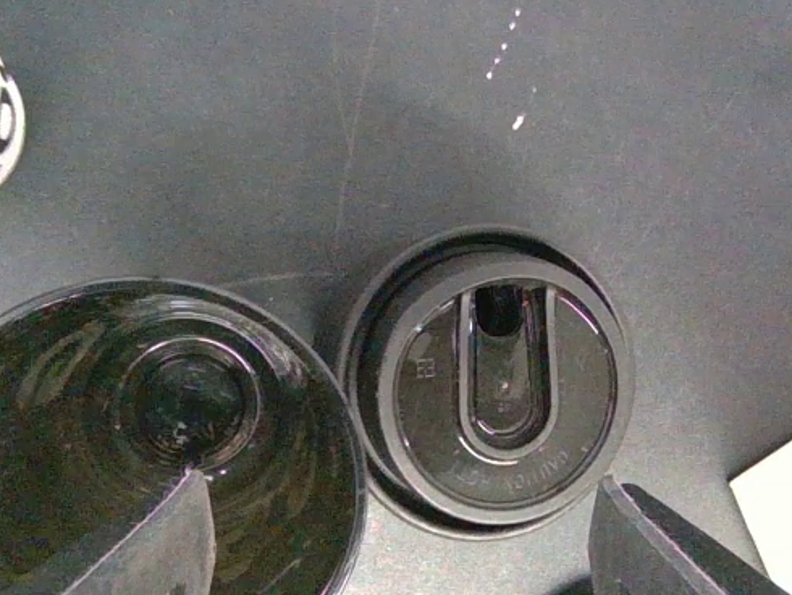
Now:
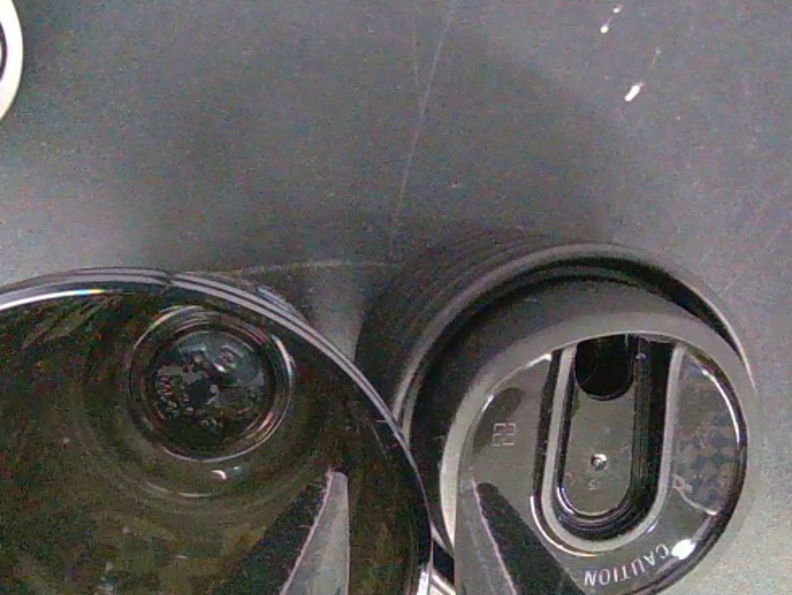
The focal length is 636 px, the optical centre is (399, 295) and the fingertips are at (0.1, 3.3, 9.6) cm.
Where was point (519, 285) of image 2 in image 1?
[430, 261]
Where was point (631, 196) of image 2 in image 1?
[528, 204]
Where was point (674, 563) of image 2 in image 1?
[574, 465]
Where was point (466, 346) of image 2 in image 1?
[389, 309]
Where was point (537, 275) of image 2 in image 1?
[444, 253]
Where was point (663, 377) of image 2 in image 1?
[543, 316]
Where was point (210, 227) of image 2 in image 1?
[184, 253]
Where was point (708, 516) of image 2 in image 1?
[595, 425]
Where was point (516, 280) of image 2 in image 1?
[426, 256]
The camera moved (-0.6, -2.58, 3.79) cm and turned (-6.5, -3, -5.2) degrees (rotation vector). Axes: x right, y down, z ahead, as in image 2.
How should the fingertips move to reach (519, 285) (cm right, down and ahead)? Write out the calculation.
Same point in image 1: (430, 261)
Lens distortion: small
Without the rotation = (430, 261) rotated by (6.5, 3, 5.2) degrees = (470, 192)
Shift in y = 192 - 285 = -93 px
Pixels from centre = 192 - 295 = -103 px
Depth = (focal length × move down - pixels from centre × move ahead) / shift = (636 × (-2.58) - (-103) × 3.79) / (-93) = (-1640.88 - (-390.37)) / (-93) = -1250.51 / (-93) = 13.4 cm
Right of the camera = (x - centre x) × depth / focal length = (519 - 399) × 13.4 / 636 = 2.5 cm
Down from the camera = (y - centre y) × depth / focal length = (285 - 295) × 13.4 / 636 = -0.2 cm
From the fingertips = (right, down, depth) - fingertips = (2.5, -0.2, 13.4) - (0.1, 3.3, 9.6) = (2.4, -3.5, 3.8) cm
Between the fingers? no
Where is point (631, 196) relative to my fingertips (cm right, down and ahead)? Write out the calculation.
Same point in image 1: (528, 204)
Lens distortion: small
Without the rotation = (528, 204) rotated by (6.5, 3, 5.2) degrees = (578, 141)
Shift in y = 141 - 196 = -55 px
Pixels from centre = 141 - 295 = -154 px
Depth = (focal length × move down - pixels from centre × move ahead) / shift = (636 × (-2.58) - (-154) × 3.79) / (-55) = (-1640.88 - (-583.66)) / (-55) = -1057.22 / (-55) = 19.2 cm
Right of the camera = (x - centre x) × depth / focal length = (631 - 399) × 19.2 / 636 = 7.0 cm
Down from the camera = (y - centre y) × depth / focal length = (196 - 295) × 19.2 / 636 = -3.0 cm
From the fingertips = (right, down, depth) - fingertips = (7.0, -3.0, 19.2) - (0.1, 3.3, 9.6) = (6.9, -6.3, 9.6) cm
Between the fingers? no
